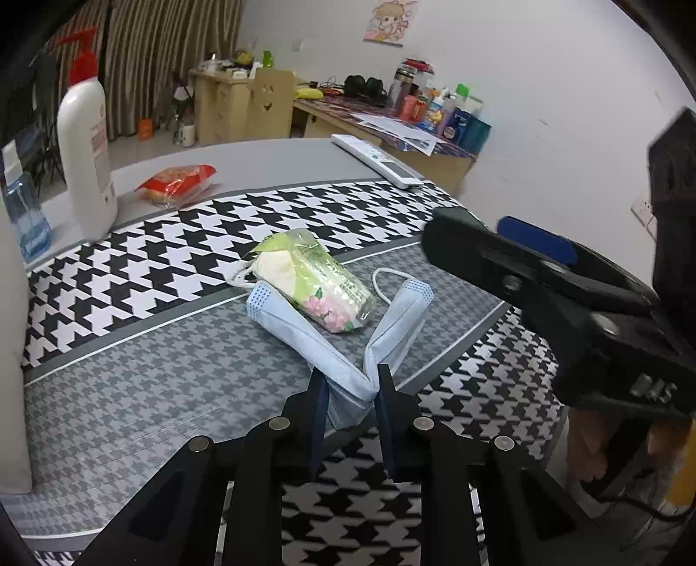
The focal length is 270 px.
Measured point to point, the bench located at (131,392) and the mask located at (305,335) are 4.1 inches apart.
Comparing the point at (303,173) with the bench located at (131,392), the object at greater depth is the point at (303,173).
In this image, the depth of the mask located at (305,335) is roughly 4.5 inches.
